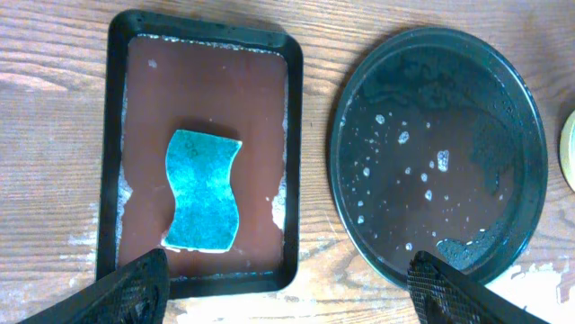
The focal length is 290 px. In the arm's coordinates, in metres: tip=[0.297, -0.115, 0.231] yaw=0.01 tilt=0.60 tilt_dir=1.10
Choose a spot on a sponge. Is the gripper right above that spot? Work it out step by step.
Sponge: at (202, 202)
Where the gripper would land: (224, 208)
Offset right in the image ≈ -0.021 m
Offset up in the image ≈ 0.005 m
Image right, in the arm's axes = (cos(yaw), sin(yaw)) = (cos(0.01), sin(0.01)) = (1.000, 0.010)
Image up, in the arm's axes = (-sin(yaw), cos(yaw)) = (-0.010, 1.000)
Move = offset right × image right + offset up × image up = -0.021 × (1.000, 0.010) + 0.005 × (-0.010, 1.000) = (-0.021, 0.005) m
Target = tip + move = (0.297, -0.115) + (-0.021, 0.005) = (0.276, -0.110) m
Distance to move = √((-0.021)² + 0.005²) = 0.022 m
Lined up (within 0.02 m)? 0.022 ≥ 0.02, so no
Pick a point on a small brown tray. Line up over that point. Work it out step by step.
Small brown tray: at (143, 107)
Where the gripper would land: (224, 208)
Offset right in the image ≈ -0.083 m
Offset up in the image ≈ 0.101 m
Image right, in the arm's axes = (cos(yaw), sin(yaw)) = (cos(0.01), sin(0.01)) = (1.000, 0.010)
Image up, in the arm's axes = (-sin(yaw), cos(yaw)) = (-0.010, 1.000)
Move = offset right × image right + offset up × image up = -0.083 × (1.000, 0.010) + 0.101 × (-0.010, 1.000) = (-0.084, 0.100) m
Target = tip + move = (0.297, -0.115) + (-0.084, 0.100) = (0.213, -0.015) m
Distance to move = √((-0.084)² + 0.100²) = 0.131 m
Lined up to begin with (within 0.02 m)? 0.131 ≥ 0.02, so no
